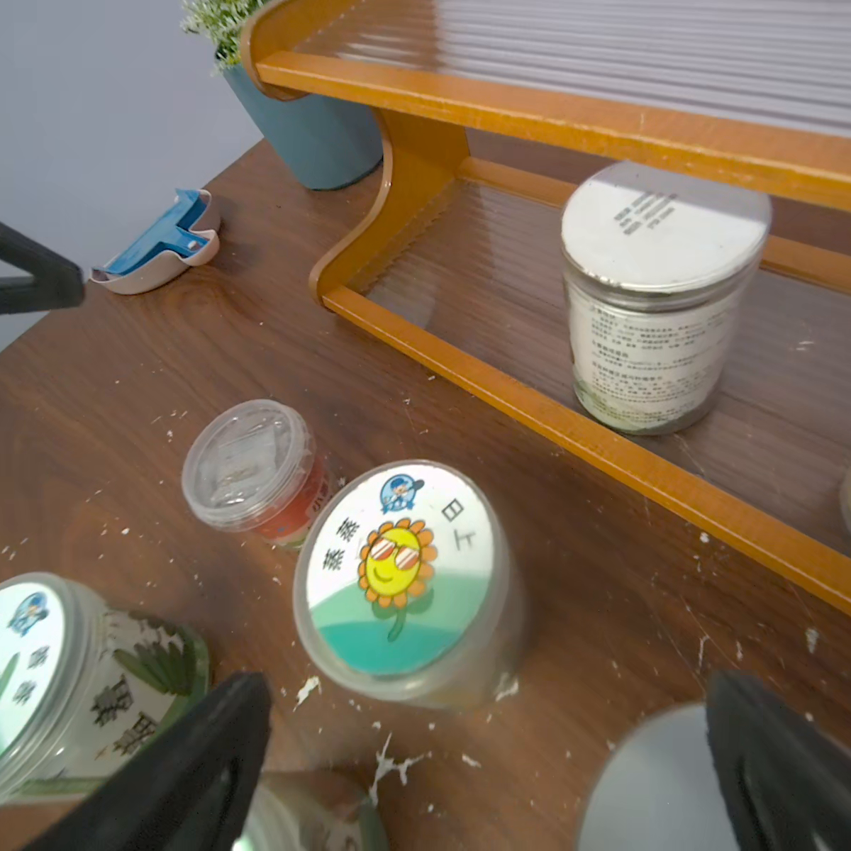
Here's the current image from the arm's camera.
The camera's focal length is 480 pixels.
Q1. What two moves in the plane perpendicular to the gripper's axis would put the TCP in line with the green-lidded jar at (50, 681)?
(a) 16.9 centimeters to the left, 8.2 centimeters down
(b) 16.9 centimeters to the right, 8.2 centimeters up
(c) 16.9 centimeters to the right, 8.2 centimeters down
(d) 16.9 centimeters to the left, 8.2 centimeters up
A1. (a) 16.9 centimeters to the left, 8.2 centimeters down

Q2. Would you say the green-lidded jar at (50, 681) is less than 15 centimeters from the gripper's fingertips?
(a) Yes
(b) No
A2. (b) No

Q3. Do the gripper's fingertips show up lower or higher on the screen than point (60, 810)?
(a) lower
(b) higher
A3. (b) higher

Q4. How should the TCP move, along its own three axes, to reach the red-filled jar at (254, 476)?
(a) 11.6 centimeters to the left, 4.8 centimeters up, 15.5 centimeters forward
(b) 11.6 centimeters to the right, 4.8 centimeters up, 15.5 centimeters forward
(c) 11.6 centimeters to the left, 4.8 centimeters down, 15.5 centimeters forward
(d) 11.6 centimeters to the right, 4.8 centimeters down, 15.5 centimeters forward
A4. (c) 11.6 centimeters to the left, 4.8 centimeters down, 15.5 centimeters forward

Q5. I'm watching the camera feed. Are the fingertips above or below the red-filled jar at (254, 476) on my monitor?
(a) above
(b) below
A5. (b) below

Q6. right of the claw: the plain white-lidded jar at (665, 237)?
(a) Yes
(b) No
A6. (a) Yes

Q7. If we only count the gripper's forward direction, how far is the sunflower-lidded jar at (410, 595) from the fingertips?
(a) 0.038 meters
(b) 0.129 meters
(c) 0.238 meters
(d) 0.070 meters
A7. (d) 0.070 meters

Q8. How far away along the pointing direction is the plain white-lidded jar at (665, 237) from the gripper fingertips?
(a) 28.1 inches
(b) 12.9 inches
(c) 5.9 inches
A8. (c) 5.9 inches

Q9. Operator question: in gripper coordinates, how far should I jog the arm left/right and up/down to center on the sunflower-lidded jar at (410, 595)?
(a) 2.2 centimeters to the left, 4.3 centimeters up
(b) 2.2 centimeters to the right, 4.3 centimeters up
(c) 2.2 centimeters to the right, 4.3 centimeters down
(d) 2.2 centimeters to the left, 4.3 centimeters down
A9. (d) 2.2 centimeters to the left, 4.3 centimeters down

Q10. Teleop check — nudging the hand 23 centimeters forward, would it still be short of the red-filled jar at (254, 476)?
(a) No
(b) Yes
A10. (a) No

